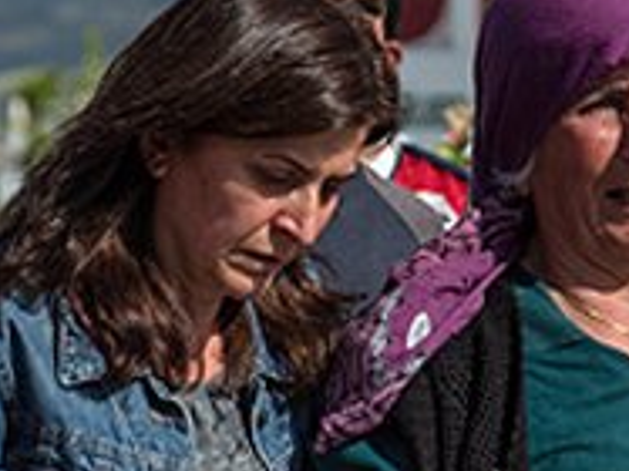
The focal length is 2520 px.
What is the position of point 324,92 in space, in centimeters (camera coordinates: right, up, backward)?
(1, 17, -304)

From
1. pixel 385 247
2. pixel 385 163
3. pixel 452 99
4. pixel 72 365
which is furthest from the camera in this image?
pixel 452 99

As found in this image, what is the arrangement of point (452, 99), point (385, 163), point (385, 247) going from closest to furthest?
1. point (385, 247)
2. point (385, 163)
3. point (452, 99)

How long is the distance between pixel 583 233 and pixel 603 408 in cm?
22

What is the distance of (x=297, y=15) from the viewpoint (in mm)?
3073

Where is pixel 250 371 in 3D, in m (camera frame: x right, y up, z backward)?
(-0.08, -0.17, -3.18)

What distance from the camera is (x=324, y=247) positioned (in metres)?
4.08

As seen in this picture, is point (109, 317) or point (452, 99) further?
point (452, 99)

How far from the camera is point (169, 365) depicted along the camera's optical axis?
3.09 metres

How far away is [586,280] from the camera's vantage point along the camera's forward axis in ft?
10.4

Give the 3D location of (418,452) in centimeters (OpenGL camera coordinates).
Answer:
(13, -26, -303)

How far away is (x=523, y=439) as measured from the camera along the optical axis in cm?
304

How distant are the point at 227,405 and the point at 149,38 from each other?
18.3 inches

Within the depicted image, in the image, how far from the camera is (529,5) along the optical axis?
313 centimetres

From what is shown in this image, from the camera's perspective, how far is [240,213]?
306 cm

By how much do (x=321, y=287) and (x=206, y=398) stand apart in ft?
1.06

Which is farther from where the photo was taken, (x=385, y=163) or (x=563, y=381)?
(x=385, y=163)

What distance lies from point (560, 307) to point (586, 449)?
0.20 metres

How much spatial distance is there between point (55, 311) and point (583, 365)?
0.65m

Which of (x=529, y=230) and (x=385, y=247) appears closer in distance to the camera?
(x=529, y=230)

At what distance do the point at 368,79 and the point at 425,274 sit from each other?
0.26m

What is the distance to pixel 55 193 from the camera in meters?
3.15

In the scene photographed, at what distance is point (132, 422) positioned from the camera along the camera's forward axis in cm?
304
